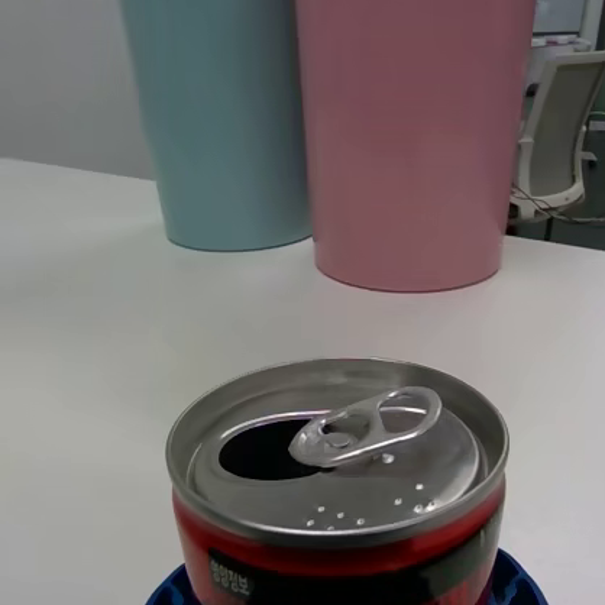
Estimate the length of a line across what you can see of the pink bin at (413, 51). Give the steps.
Actual size ≈ 14.2 cm
Edges: (303, 94), (521, 94)
Size in the image = 521 - 303 = 218 px
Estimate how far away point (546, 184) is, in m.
2.310
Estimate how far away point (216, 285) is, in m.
0.421
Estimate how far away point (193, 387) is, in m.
0.299
